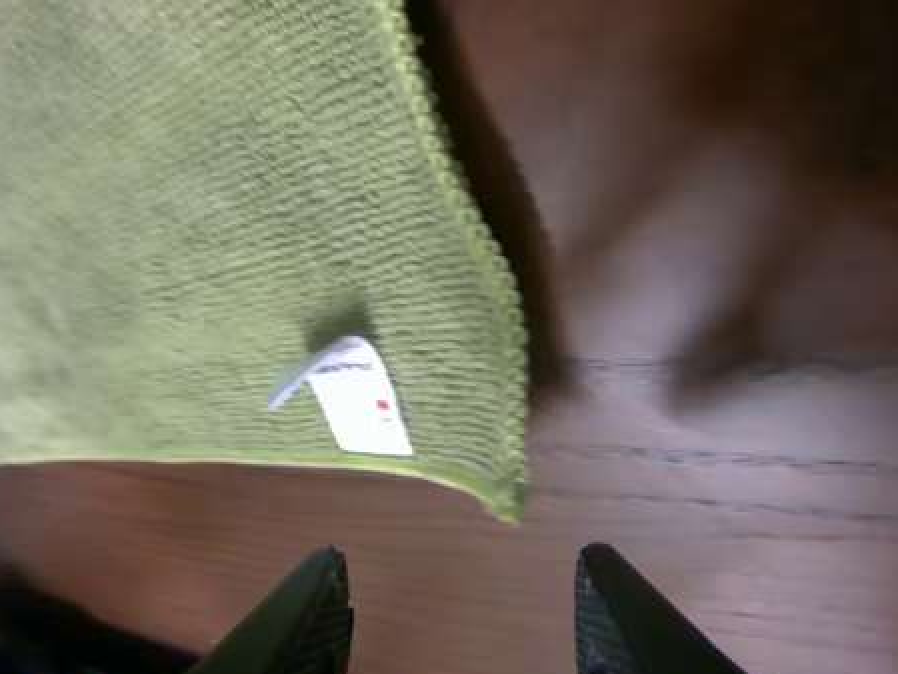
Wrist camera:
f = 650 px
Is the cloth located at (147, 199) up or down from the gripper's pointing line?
up
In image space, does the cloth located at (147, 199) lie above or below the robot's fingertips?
above
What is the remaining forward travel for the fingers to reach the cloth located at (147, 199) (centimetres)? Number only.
6.6
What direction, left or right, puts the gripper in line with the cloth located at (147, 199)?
left
